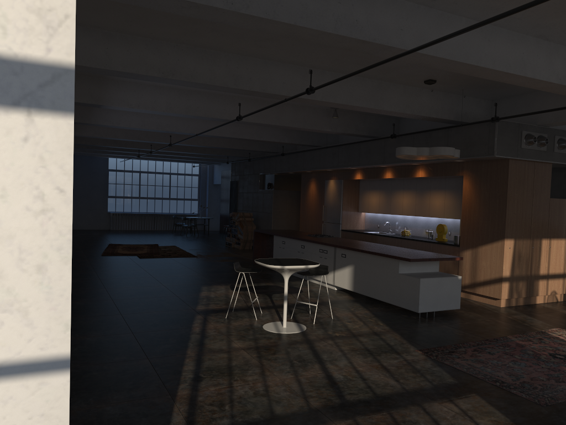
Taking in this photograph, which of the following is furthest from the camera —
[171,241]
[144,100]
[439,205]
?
[171,241]

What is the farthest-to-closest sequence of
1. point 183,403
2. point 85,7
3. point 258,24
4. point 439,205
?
point 439,205 > point 85,7 > point 258,24 > point 183,403

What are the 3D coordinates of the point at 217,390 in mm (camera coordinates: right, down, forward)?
(-815, 1584, 4626)

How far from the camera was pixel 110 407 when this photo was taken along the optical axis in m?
4.18

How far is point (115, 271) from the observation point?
37.3ft

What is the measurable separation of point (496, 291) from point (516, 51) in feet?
15.2

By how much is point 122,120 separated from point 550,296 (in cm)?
1043

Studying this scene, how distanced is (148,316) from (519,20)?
20.7ft

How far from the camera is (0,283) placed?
1.13 m

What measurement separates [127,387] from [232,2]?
12.0ft

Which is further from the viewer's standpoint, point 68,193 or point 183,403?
point 183,403

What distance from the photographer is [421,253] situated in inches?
345

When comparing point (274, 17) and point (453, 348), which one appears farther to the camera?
point (453, 348)

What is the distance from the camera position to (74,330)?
648 centimetres

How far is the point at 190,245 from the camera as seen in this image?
17.9 meters

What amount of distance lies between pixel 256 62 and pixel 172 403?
515 cm

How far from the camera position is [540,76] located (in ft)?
20.4

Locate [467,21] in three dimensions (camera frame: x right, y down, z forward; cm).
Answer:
(186, -230, 559)

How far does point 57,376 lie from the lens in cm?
119

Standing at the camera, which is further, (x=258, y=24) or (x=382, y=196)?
(x=382, y=196)

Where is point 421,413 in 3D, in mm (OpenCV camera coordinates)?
(1036, 1668, 4303)

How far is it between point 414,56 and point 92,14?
12.7ft

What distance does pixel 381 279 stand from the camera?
864cm
